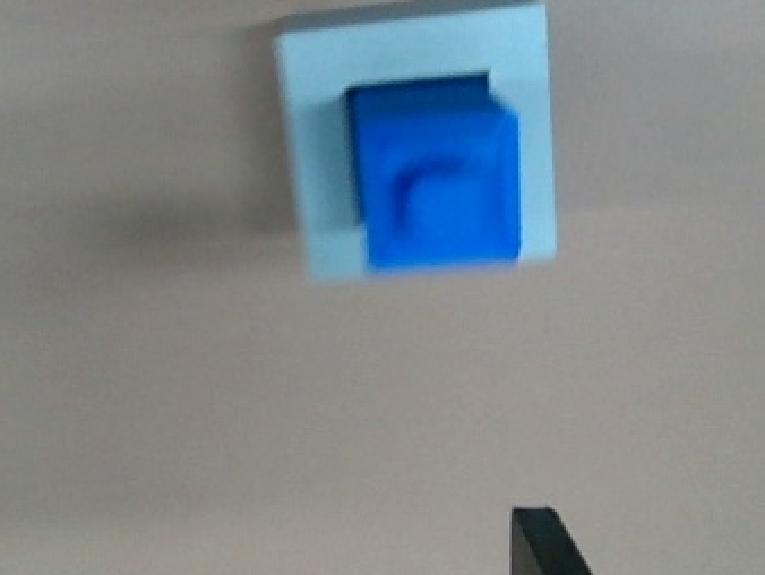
Do you know how wide the small bright-blue plastic block at x=433, y=141 is?
Answer: 4.9 centimeters
Estimate how far from the lens the small bright-blue plastic block at x=433, y=141 is.
Answer: 26.2 centimeters
